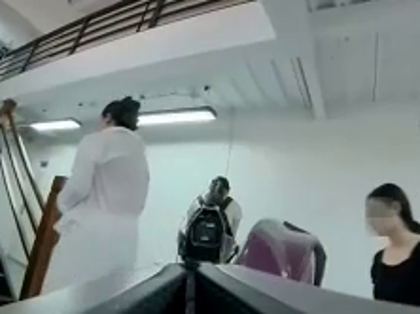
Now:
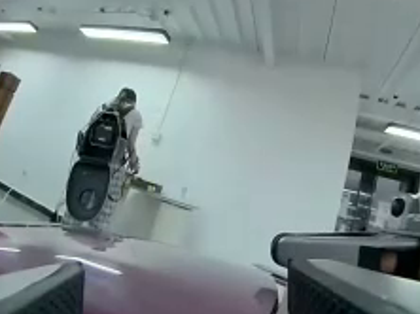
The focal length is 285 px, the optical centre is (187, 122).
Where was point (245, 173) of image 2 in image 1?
[322, 237]
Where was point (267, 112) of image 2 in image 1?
[331, 168]
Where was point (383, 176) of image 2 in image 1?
out of view
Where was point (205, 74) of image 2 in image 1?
[257, 141]
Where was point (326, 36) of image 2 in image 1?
[373, 77]
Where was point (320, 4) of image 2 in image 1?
[362, 48]
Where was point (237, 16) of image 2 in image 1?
[279, 77]
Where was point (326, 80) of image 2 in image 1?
[382, 120]
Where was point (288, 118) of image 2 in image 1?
[354, 169]
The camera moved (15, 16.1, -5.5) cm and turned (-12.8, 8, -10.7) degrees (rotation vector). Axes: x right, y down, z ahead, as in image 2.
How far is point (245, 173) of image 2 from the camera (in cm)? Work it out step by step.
Match in image 1: (322, 237)
Lens distortion: too large to triangulate
Depth by eye ≈ 273.0 cm
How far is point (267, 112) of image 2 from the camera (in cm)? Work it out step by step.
Match in image 1: (331, 168)
Lens distortion: too large to triangulate
Depth by eye ≈ 286.6 cm
